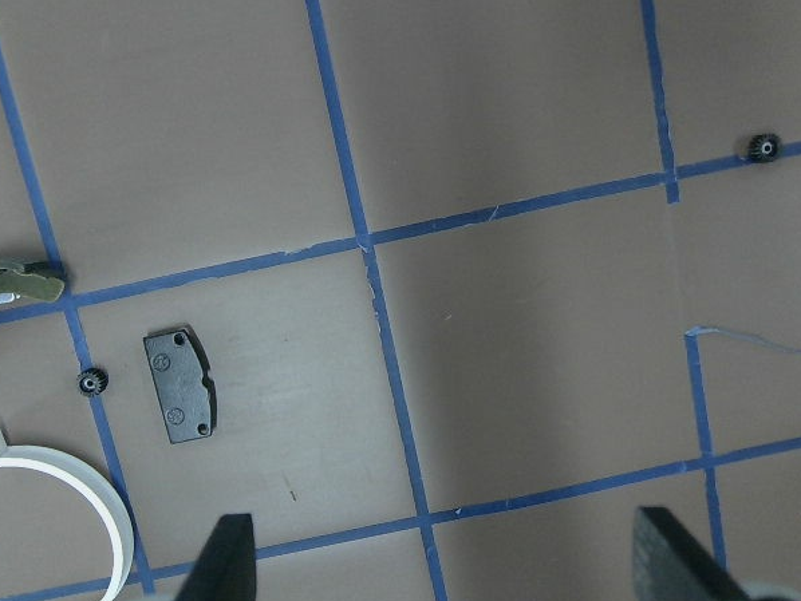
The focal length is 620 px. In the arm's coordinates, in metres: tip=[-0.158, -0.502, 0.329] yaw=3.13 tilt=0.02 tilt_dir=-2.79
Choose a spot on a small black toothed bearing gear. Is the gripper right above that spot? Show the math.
Small black toothed bearing gear: pixel (764, 150)
Going straight down, the gripper lands at: (402, 327)
Gap right in the image ≈ 0.276 m
Gap up in the image ≈ 0.133 m
Image right, in the arm's axes = (cos(yaw), sin(yaw)) = (cos(3.13), sin(3.13)) = (-1.000, 0.012)
Image up, in the arm's axes = (-sin(yaw), cos(yaw)) = (-0.012, -1.000)
Move = gap right × image right + gap up × image up = 0.276 × (-1.000, 0.012) + 0.133 × (-0.012, -1.000) = (-0.278, -0.130) m
Target = tip + move = (-0.158, -0.502) + (-0.278, -0.130) = (-0.436, -0.632) m
Distance to move = √((-0.278)² + (-0.130)²) = 0.307 m
Lined up (within 0.02 m)? 0.307 ≥ 0.02, so no
